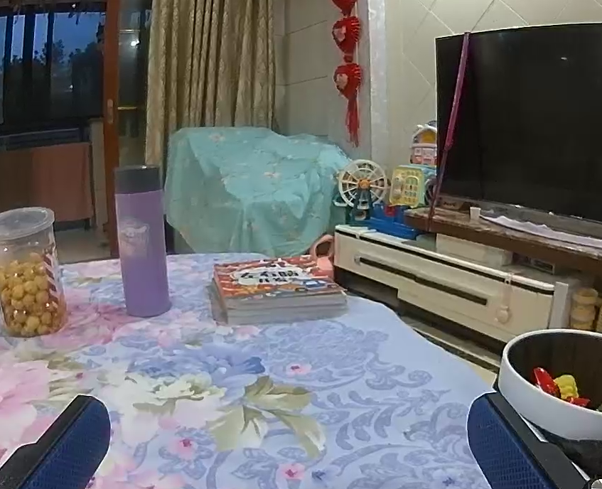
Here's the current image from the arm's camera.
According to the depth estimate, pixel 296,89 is 2.92 m from the camera.
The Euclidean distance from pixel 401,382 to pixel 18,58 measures 4.13 m.
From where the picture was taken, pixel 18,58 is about 3.05 m away.
